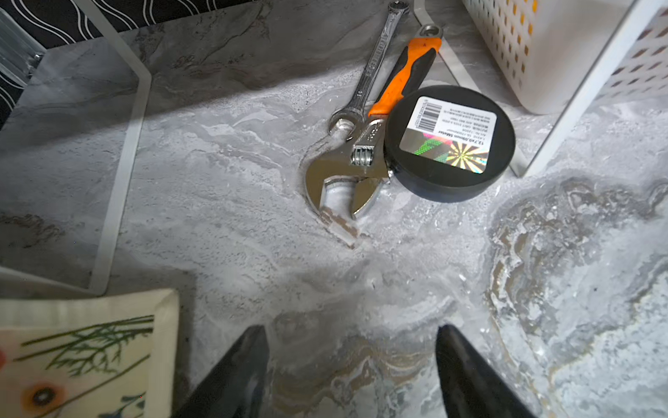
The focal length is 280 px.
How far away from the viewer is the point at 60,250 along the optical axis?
0.21m

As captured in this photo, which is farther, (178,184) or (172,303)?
(178,184)

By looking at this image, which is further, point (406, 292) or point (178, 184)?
point (178, 184)

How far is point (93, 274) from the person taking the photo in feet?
0.65

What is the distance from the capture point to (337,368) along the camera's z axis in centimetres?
15.4

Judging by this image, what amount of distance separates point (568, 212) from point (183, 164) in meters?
0.27

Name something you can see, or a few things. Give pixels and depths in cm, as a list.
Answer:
- black round tin (449, 148): 17.4 cm

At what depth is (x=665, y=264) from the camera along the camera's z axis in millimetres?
147

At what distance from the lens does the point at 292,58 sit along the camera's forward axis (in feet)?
0.89

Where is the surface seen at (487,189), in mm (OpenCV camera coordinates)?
(102, -13, 181)

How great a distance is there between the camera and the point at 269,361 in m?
0.16

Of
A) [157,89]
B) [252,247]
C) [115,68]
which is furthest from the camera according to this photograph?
[115,68]

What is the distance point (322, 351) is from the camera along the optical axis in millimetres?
158

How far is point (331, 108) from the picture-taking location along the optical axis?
0.23 meters

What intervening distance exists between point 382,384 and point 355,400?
1.5 centimetres

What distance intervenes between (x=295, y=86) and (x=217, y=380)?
0.22 metres

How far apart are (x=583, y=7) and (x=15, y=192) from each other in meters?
0.40

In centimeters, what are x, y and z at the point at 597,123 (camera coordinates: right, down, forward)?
(19.1, -5.8, 18.9)
